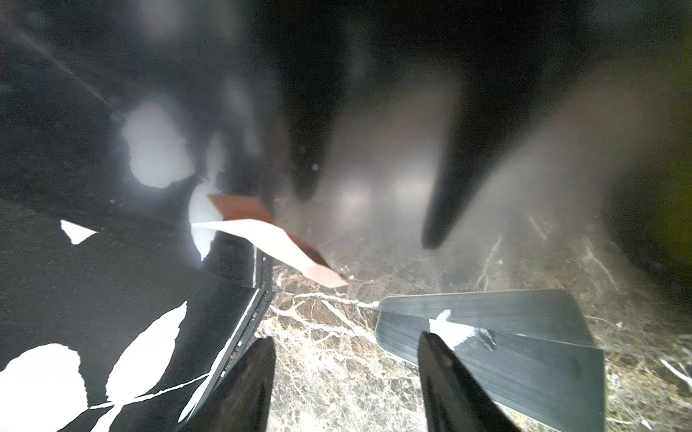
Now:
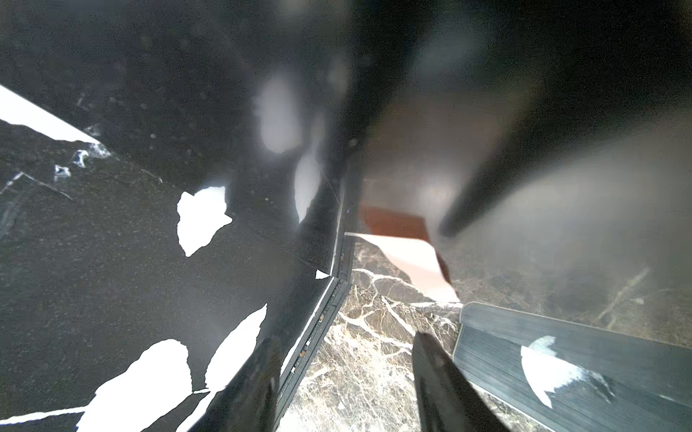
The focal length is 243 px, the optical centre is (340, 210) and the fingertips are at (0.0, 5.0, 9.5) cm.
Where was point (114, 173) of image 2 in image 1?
out of view
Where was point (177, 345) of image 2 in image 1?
[64, 350]
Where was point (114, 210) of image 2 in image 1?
out of view
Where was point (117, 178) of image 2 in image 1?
out of view
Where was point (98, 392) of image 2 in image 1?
out of view
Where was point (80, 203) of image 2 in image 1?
out of view
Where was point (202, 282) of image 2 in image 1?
[96, 275]
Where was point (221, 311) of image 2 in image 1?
[126, 308]
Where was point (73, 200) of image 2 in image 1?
out of view
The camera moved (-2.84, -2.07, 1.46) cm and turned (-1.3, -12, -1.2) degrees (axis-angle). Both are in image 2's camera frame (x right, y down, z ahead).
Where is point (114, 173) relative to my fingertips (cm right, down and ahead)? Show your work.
In image 1: out of view, so can't triangulate
Depth by eye ≈ 15.1 cm
Right of the camera ≈ -14.1 cm
Down from the camera ≈ -2.1 cm
From the fingertips = (right, down, depth) - fingertips = (-14.1, -2.1, 15.1) - (0.0, 5.0, 9.5) = (-14.1, -7.1, 5.6) cm
Between the fingers? no
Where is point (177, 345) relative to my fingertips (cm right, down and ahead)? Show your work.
In image 1: (64, 350)
Lens distortion: small
With the camera's turn undone = (64, 350) rotated by (1.3, 12, 1.2) degrees = (159, 315)
Disparity in y = 315 - 345 = -30 px
Pixels from centre = 315 - 210 = 105 px
Depth = (focal length * move down - pixels from centre * move ahead) / disparity = (243 * (-2.07) - 105 * 1.46) / (-30) = (-503.01 - 153.3) / (-30) = -656.31 / (-30) = 21.9 cm
Right of the camera ≈ -14.7 cm
Down from the camera ≈ 11.4 cm
From the fingertips = (right, down, depth) - fingertips = (-14.7, 11.4, 21.9) - (0.0, 5.0, 9.5) = (-14.7, 6.4, 12.4) cm
Between the fingers? no
